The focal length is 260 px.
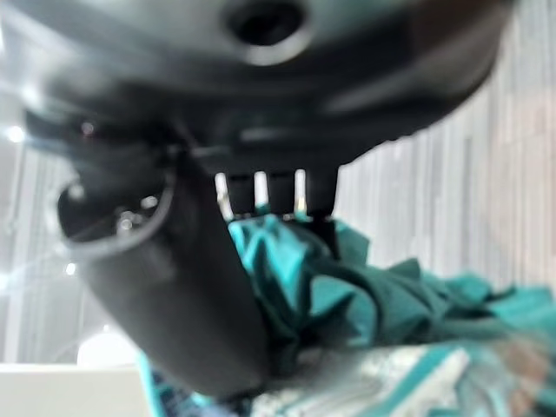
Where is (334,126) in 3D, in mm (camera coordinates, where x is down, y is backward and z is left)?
(-21, -61, -13)

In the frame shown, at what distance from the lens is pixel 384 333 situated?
95 mm

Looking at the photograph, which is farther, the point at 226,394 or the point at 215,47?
the point at 226,394

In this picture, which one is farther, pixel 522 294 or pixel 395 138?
pixel 522 294

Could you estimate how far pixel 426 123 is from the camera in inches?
2.54

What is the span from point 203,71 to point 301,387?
94 mm

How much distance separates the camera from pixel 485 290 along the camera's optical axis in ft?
0.45

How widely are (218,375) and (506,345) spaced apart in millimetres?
97

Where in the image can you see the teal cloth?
(365, 295)

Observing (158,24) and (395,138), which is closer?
(158,24)

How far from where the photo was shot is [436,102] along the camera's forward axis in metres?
0.06

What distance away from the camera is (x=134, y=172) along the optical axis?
0.06m

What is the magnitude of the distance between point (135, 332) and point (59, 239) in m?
0.03

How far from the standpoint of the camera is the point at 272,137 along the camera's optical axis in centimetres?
6.1

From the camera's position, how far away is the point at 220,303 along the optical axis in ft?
0.23

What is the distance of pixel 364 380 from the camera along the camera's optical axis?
84 millimetres

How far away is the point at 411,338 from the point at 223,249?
0.260ft

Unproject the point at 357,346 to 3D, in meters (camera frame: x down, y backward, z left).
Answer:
(0.044, -0.091, -0.028)
